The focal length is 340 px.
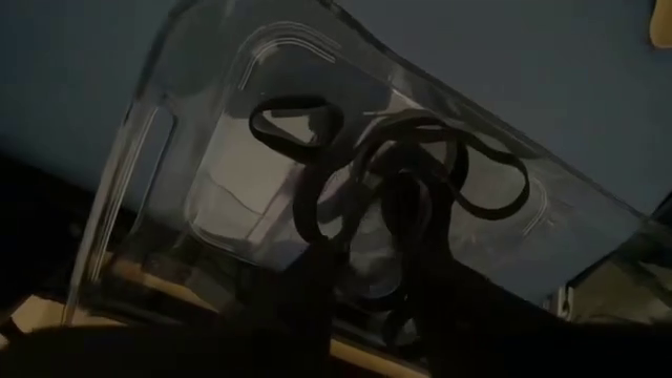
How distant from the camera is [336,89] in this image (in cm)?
19.1

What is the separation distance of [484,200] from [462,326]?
18.4 cm

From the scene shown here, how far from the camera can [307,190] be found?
208mm

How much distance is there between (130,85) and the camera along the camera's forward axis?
0.182 m

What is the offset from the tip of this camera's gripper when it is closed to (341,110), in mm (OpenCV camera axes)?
(-8, -66, 87)

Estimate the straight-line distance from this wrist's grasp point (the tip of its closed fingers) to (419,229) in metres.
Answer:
0.123

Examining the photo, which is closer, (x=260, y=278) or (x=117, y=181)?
(x=117, y=181)

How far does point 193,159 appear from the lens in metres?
0.204

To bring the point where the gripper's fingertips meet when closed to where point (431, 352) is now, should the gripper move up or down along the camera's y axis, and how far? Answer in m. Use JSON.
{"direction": "down", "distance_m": 0.021}

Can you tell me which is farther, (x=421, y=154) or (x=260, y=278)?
(x=260, y=278)

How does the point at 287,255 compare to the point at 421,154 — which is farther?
the point at 287,255

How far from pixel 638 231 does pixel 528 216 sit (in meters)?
0.097

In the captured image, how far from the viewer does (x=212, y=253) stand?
23.0 centimetres

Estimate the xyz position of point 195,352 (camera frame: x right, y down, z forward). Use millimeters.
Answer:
(-15, 17, 36)

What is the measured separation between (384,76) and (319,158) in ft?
0.196

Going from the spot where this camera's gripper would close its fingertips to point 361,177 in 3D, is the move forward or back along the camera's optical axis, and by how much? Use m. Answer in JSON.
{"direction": "forward", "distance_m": 0.097}

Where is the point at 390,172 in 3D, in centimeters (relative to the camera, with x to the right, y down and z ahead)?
(3.1, -1.2, 20.5)

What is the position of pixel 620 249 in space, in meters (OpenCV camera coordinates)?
(0.224, 0.046, 0.267)

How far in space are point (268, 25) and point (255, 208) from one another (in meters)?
0.109

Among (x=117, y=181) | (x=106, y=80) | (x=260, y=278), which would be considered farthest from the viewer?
(x=260, y=278)

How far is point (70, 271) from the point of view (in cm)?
21.7

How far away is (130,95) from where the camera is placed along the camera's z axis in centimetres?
18.4

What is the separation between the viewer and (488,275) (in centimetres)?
26.5

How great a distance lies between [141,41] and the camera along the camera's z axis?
0.567 ft

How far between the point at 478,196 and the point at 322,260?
176 mm

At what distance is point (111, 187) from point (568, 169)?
298mm

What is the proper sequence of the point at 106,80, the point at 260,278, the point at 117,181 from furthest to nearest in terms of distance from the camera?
the point at 260,278, the point at 117,181, the point at 106,80
